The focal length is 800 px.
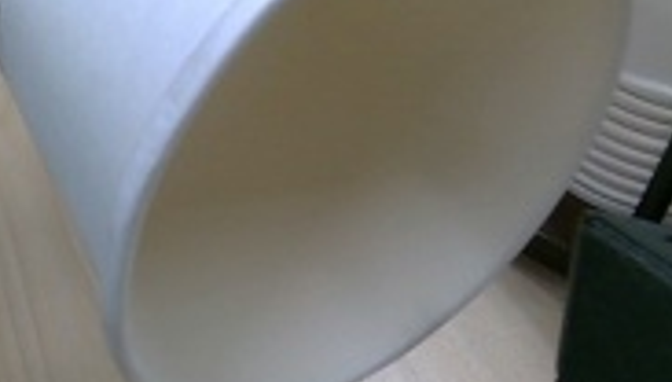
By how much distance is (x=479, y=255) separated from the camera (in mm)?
102

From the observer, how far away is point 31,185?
256 millimetres

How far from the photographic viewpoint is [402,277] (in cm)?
10.1

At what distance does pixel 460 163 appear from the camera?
98 millimetres

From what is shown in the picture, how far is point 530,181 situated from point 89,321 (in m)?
0.157

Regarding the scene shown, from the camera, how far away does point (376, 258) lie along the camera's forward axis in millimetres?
100

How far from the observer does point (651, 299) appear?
0.104 meters

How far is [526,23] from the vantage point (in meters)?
0.085

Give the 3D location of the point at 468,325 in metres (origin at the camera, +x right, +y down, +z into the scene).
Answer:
(0.034, 0.036, 0.225)

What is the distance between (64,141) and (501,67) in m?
0.047

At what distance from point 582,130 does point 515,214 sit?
0.042 feet

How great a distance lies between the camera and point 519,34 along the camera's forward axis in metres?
0.086

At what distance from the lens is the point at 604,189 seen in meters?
0.233

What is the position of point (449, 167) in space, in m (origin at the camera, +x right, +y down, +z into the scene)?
(0.013, -0.003, 0.099)

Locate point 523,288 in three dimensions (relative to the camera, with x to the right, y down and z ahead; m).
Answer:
(0.050, 0.027, 0.234)

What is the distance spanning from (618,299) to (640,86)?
0.111 m
